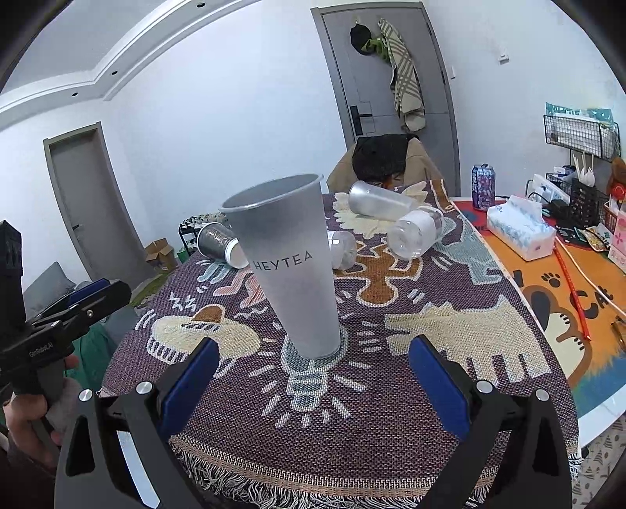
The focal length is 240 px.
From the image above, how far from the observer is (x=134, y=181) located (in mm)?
2046

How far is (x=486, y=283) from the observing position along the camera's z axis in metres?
0.282

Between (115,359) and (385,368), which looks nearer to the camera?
(385,368)

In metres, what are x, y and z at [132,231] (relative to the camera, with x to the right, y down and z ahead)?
(-2.181, -0.452, 2.290)

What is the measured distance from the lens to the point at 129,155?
6.147 ft

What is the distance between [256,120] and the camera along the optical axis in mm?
1643

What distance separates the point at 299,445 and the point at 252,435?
0.162ft

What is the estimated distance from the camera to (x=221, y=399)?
0.759ft

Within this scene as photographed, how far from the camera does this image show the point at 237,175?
6.315 ft

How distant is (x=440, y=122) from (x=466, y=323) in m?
1.845

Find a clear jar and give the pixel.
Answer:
[417,231]

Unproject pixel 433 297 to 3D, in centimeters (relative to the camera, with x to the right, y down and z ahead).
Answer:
(16.3, 3.9, 29.3)

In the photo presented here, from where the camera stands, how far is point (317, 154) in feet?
5.732

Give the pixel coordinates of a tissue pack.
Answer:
(520, 227)

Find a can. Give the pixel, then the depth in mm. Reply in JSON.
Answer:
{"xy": [484, 186], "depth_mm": 449}

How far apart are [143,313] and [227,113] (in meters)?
1.892

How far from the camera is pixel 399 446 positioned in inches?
6.02

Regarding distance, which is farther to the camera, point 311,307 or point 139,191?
point 139,191

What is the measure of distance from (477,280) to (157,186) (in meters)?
2.752

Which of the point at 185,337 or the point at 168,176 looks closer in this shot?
the point at 185,337
